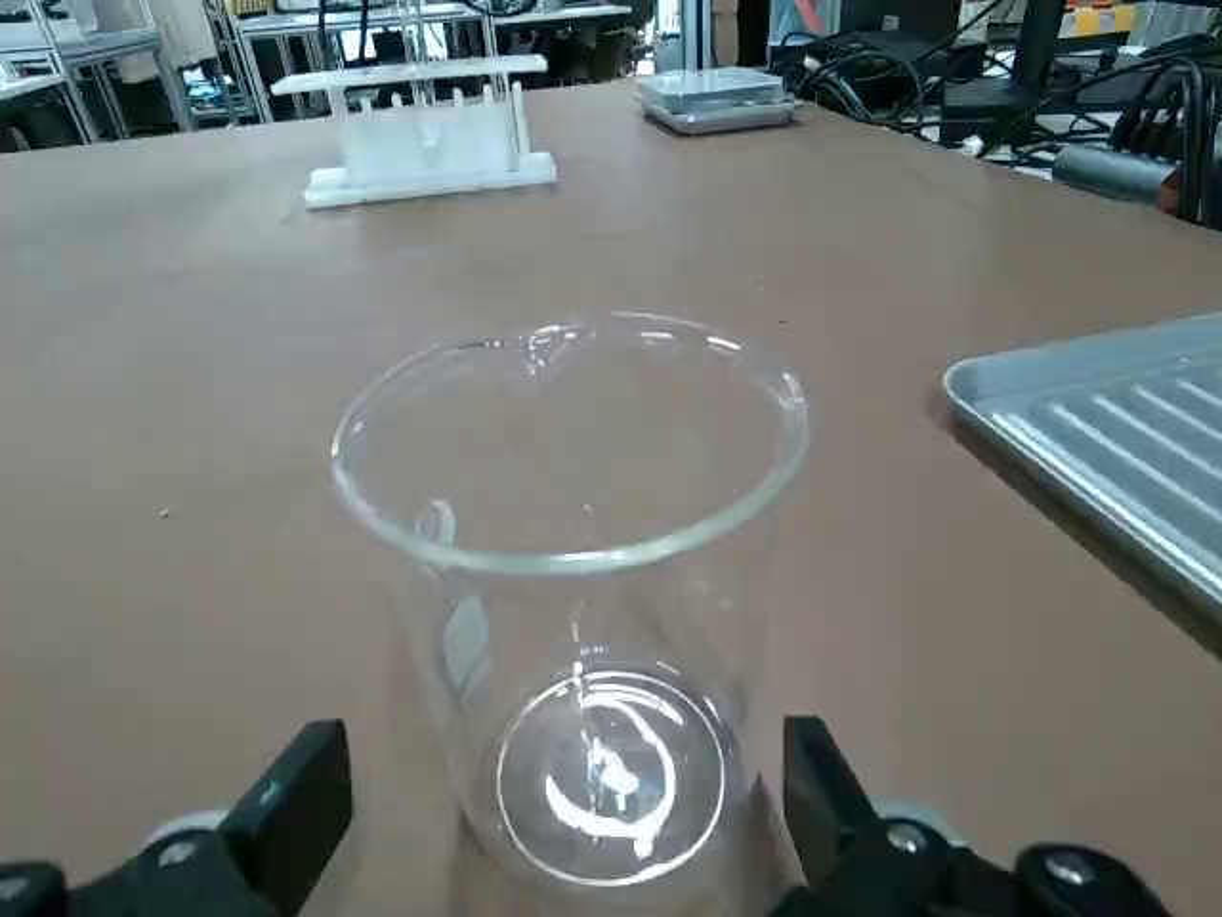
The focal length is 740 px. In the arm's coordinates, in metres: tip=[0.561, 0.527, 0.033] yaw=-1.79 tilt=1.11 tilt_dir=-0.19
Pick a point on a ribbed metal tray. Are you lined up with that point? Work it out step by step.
Ribbed metal tray: at (1114, 415)
Spot straight below the gripper: (584, 798)
Offset right in the image ≈ 0.204 m
Offset up in the image ≈ 0.148 m
Image right, in the arm's axes = (cos(yaw), sin(yaw)) = (cos(-1.79), sin(-1.79)) = (-0.217, -0.976)
Image up, in the arm's axes = (-sin(yaw), cos(yaw)) = (0.976, -0.217)
Move = offset right × image right + offset up × image up = 0.204 × (-0.217, -0.976) + 0.148 × (0.976, -0.217) = (0.100, -0.231) m
Goal = tip + move = (0.561, 0.527) + (0.100, -0.231) = (0.661, 0.296) m
Length of the move = √(0.100² + (-0.231)²) = 0.252 m
Lined up (within 0.02 m)? 0.252 ≥ 0.02, so no
